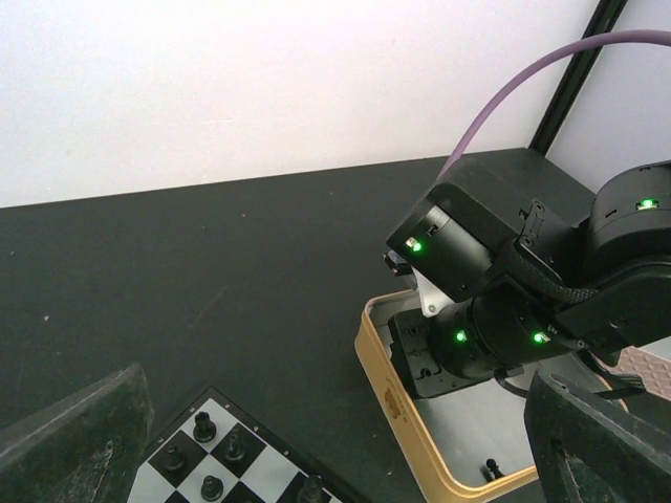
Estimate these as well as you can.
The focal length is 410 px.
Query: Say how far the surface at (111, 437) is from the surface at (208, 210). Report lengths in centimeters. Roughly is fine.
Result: It's about 50cm.
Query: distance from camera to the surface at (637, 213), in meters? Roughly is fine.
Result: About 0.18m.
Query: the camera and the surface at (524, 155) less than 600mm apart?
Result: no
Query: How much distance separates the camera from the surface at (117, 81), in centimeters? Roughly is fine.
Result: I'd estimate 49cm.
